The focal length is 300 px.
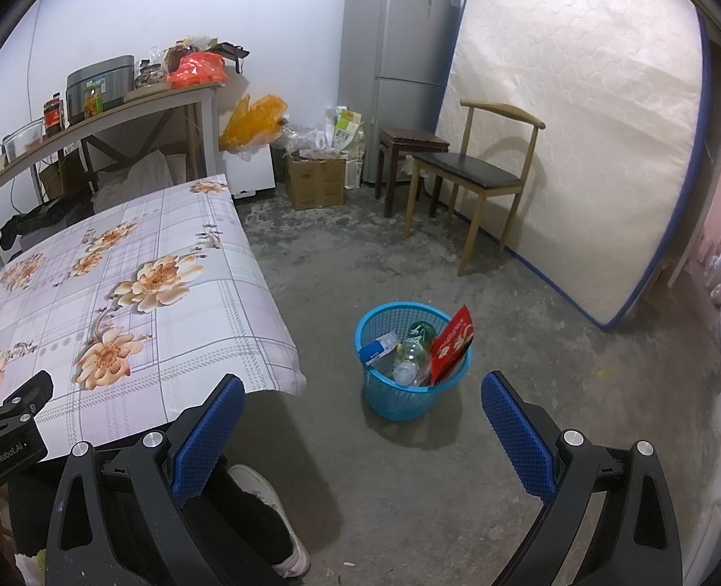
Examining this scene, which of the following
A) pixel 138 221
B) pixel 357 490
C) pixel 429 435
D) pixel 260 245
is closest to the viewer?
pixel 138 221

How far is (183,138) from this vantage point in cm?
137.3

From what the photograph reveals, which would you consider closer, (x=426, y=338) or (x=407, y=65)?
(x=426, y=338)

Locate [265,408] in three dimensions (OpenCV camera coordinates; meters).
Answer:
(-0.240, 0.289, 0.674)

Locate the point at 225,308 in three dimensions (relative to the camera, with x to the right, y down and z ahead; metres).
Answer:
(-0.139, 0.015, 0.280)

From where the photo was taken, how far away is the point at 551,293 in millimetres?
1153

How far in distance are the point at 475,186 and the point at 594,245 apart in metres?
0.62

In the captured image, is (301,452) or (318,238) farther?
(318,238)

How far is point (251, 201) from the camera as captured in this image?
162.2cm

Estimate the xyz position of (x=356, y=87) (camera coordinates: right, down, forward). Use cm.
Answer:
(-2.9, -138.5, 163.7)

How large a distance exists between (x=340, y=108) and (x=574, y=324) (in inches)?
76.04

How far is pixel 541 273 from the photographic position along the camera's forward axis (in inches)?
48.67

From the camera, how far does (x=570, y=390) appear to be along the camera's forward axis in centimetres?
75.5

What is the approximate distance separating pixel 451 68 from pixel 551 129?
0.83 metres

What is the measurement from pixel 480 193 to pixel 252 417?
1.00 meters

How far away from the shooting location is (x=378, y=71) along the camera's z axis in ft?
4.58

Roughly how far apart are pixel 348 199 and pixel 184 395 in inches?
64.58

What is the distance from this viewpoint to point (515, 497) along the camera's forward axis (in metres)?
0.51

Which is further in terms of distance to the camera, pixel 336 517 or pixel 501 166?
pixel 501 166

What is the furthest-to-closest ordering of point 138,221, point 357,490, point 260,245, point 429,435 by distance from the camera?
1. point 260,245
2. point 429,435
3. point 357,490
4. point 138,221

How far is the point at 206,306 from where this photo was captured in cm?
27.8

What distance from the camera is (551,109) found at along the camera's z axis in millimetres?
960

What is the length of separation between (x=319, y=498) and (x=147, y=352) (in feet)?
1.62
